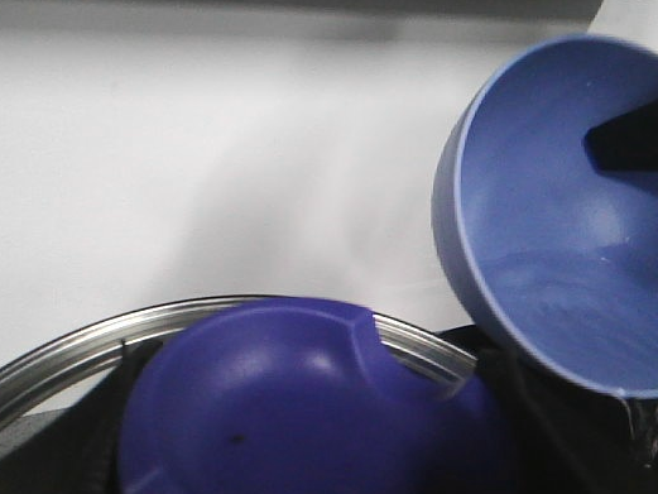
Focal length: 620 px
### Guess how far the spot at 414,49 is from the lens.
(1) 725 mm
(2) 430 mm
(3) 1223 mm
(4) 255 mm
(2) 430 mm

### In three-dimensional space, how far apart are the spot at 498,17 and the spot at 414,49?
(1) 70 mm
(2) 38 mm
(1) 70 mm

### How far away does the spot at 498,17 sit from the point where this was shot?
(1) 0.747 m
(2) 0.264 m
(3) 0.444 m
(3) 0.444 m

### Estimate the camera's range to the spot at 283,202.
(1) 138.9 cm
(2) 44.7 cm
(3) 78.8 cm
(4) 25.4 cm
(2) 44.7 cm

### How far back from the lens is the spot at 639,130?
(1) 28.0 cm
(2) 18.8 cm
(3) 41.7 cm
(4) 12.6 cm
(1) 28.0 cm

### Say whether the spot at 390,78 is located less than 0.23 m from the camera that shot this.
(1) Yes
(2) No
(2) No

